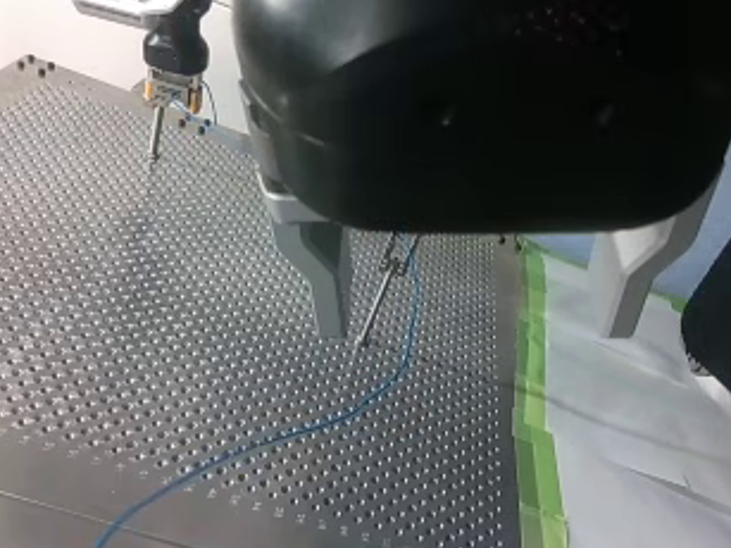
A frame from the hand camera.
[request] Tell me the distance between the camera and the point at (58,391). No need to be exact. Write numbers in words.
[reply] Twenty-seven inches
[request] The point at (291,289) and the point at (58,391): distance? No need to be exact. Write numbers in words.
[reply] Twelve inches
[request] For this image, is the point at (101,158) less than 20 inches away from the camera?
[reply] No
[request] I need the actual distance from the point at (101,158) to the point at (632,477), not the on-screen one. No need to be exact. Write numbers in words.
[reply] Thirty-one inches
